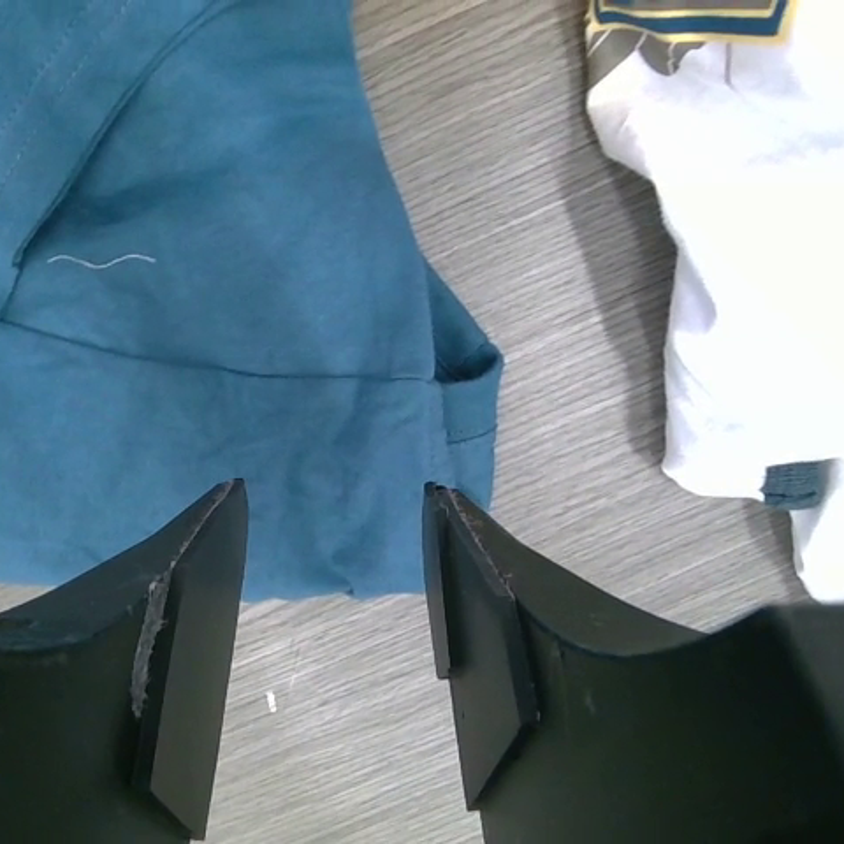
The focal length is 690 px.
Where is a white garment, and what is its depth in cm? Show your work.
Location: (771, 148)
Edges: (743, 43), (830, 458)
Span in pixels = sqrt((830 - 743)^2 + (458 - 43)^2) = 424 px
Actual span: about 10.6 cm
Depth = focal length * actual span / span in pixels = 690 * 10.6 / 424 = 17.2 cm
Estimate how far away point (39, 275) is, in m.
0.207
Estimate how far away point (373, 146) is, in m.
0.203
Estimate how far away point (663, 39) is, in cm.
17.7
